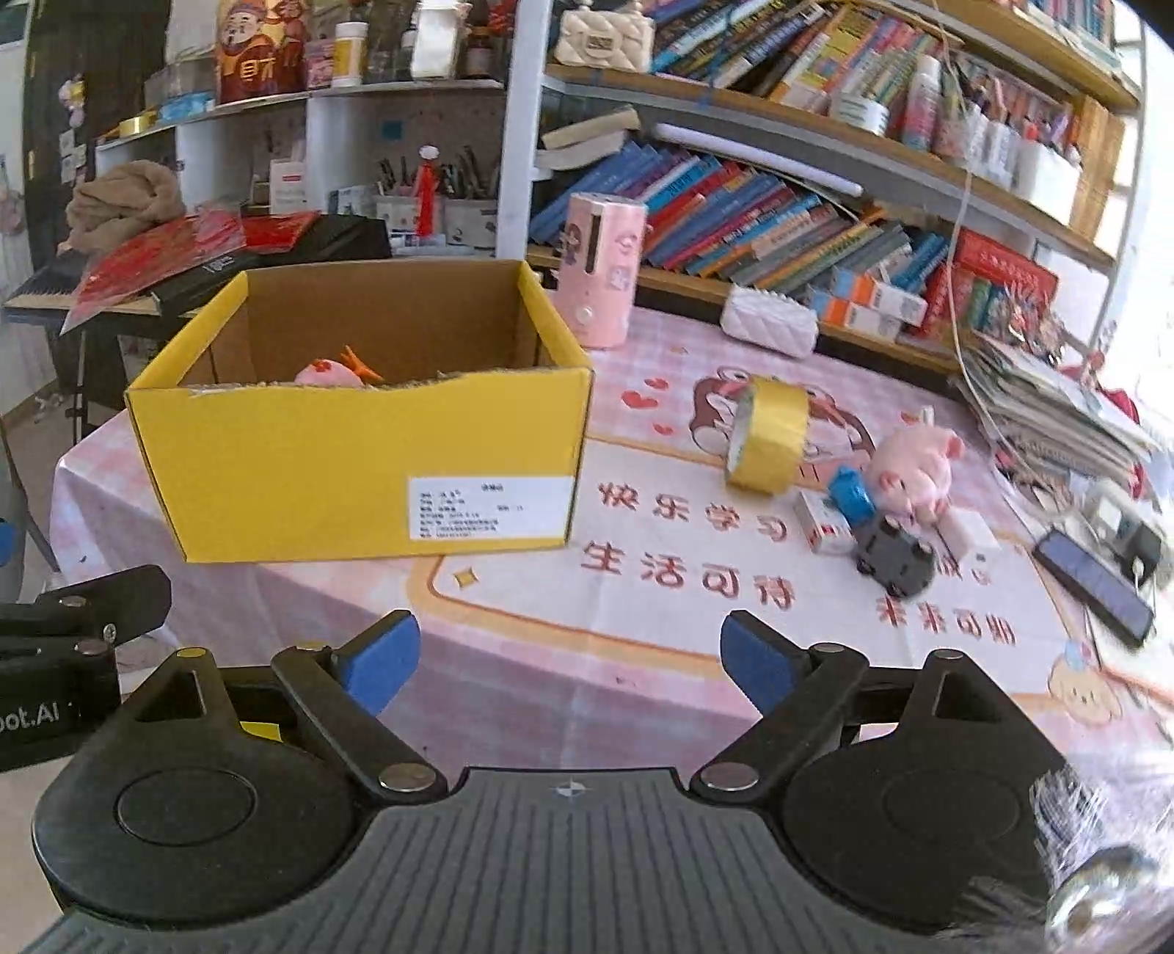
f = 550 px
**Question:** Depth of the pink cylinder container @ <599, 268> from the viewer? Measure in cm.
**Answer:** 52.0 centimeters

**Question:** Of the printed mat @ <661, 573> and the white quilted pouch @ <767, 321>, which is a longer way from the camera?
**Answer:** The white quilted pouch

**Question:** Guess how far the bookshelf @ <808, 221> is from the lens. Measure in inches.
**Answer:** 26.3 inches

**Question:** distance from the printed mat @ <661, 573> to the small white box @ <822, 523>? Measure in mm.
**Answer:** 129 millimeters

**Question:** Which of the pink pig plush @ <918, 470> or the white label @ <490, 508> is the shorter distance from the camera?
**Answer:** The white label

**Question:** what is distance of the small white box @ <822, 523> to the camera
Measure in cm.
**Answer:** 35.1 centimeters

